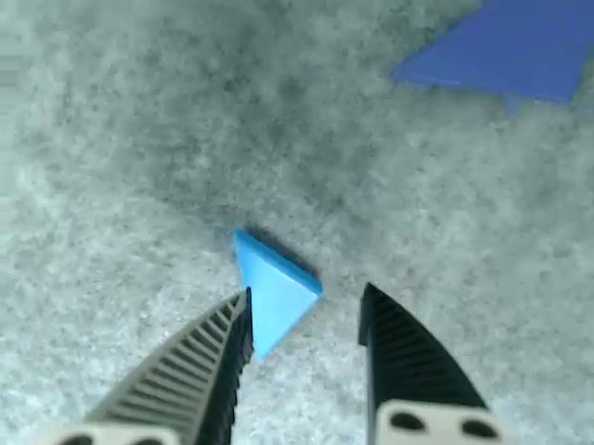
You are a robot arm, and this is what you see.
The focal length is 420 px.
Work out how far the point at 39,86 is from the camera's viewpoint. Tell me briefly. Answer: The camera is separated from the point at 39,86 by 11.8cm.
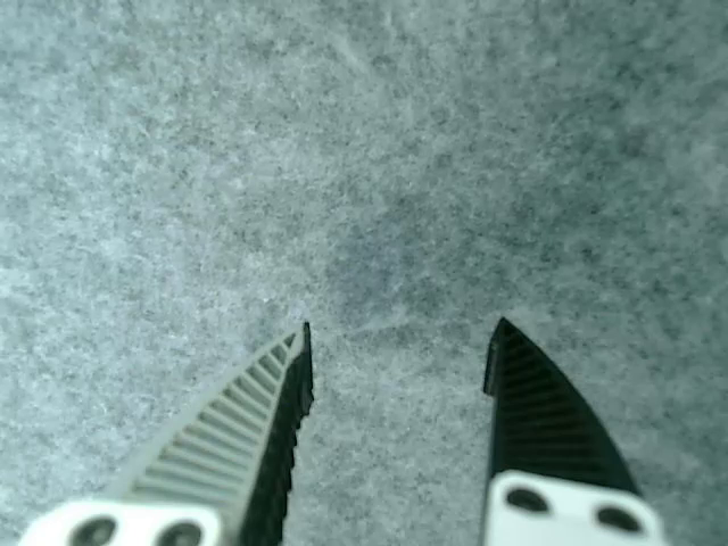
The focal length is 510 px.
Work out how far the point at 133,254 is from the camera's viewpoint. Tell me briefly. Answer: The camera is separated from the point at 133,254 by 13.9cm.
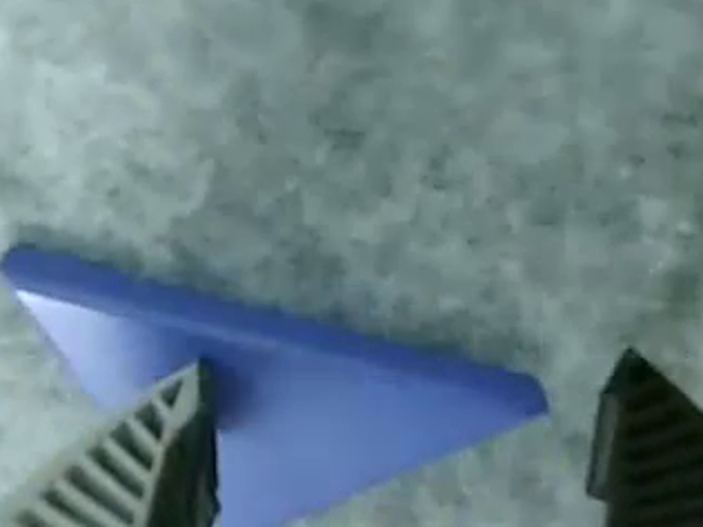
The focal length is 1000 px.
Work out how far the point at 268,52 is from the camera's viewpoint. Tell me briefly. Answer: The camera is separated from the point at 268,52 by 10.7cm.
